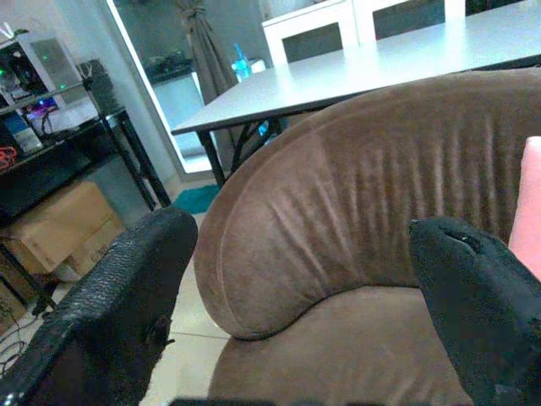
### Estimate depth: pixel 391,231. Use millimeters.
647 millimeters

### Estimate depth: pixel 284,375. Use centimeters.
58.0 centimeters

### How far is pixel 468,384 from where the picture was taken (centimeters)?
7.8 centimeters

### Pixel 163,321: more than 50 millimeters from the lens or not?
Yes

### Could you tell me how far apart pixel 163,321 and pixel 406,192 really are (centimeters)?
60.4 centimeters

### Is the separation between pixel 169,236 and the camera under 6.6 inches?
Yes

